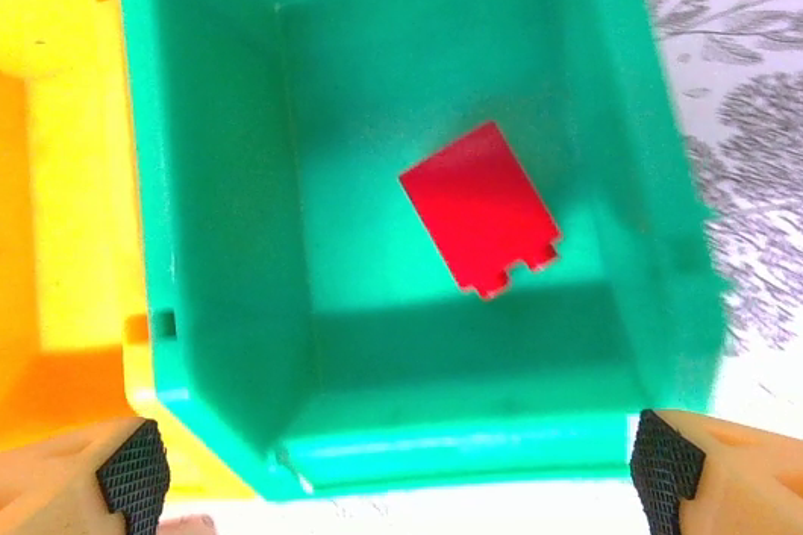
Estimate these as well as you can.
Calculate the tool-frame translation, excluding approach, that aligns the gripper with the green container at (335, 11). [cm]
2.1 cm to the left / 4.8 cm up

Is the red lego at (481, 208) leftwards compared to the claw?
No

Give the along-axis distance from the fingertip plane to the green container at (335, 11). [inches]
6.2 in

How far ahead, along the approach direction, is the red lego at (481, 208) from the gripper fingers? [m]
0.079 m

